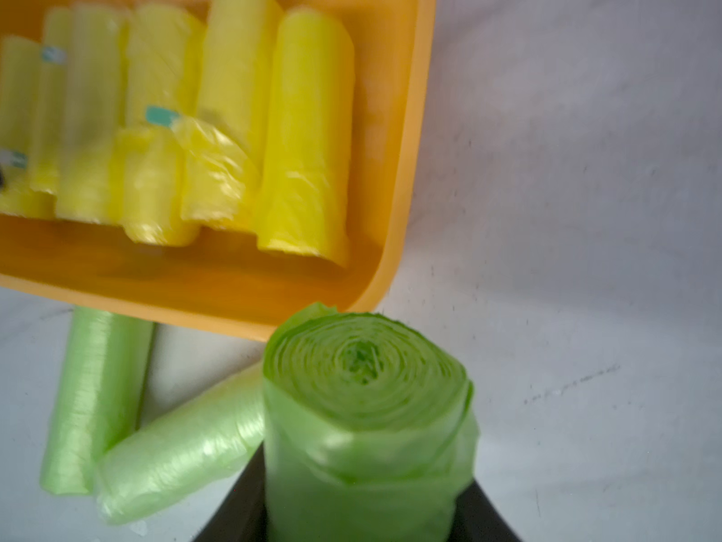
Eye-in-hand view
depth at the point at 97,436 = 20.3 cm
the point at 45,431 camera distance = 26.1 cm
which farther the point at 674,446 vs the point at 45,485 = the point at 45,485
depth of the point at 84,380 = 20.0 cm
